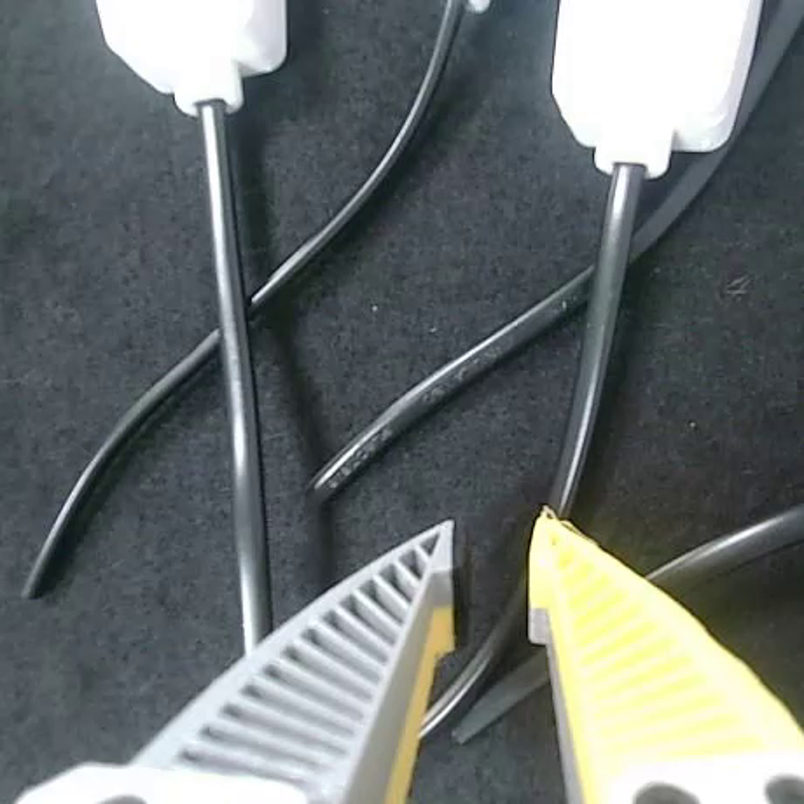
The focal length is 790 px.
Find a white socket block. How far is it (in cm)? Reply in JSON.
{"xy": [193, 48], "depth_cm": 14.1}
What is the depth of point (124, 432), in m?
0.147
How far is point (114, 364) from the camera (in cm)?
15.2
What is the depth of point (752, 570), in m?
0.133
